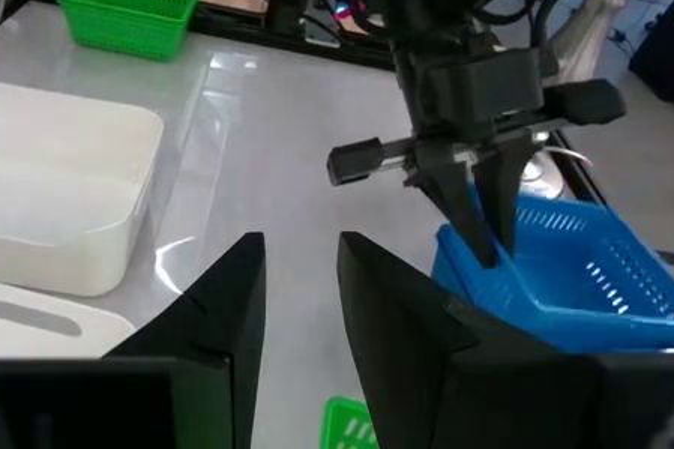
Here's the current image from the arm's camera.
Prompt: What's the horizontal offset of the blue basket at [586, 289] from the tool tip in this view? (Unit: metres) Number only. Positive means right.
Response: +0.241

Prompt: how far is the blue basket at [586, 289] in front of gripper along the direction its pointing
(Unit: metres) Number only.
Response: 0.237

